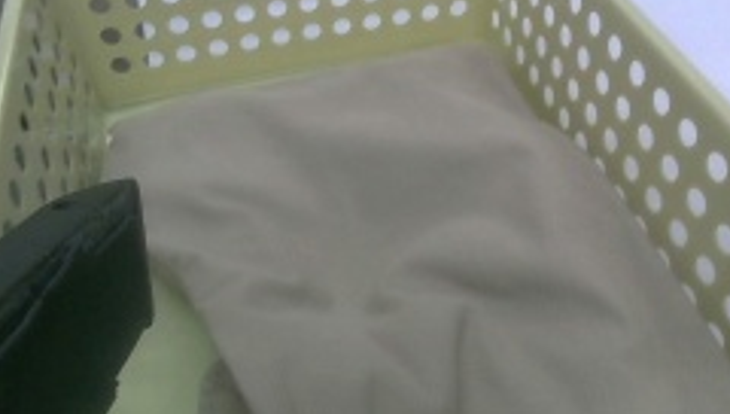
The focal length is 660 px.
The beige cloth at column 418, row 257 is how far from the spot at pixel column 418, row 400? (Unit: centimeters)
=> 5.5 centimeters
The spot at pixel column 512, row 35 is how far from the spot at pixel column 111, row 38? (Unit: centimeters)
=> 18.2 centimeters
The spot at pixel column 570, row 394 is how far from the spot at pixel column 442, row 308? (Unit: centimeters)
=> 4.4 centimeters
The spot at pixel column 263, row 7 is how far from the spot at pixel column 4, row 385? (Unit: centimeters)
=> 25.8 centimeters
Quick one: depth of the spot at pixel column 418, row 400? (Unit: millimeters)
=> 185 millimeters
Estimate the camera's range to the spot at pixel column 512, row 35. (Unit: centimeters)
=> 30.1 centimeters
